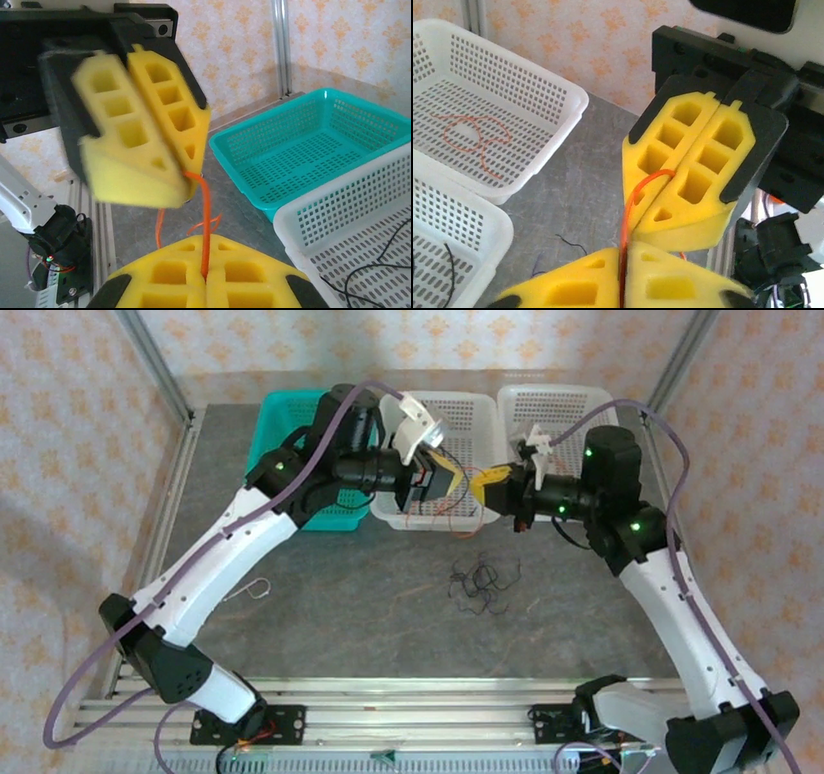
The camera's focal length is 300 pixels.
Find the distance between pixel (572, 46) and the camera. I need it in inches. 27.9
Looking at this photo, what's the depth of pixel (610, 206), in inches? 20.9
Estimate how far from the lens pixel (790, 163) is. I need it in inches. 5.5
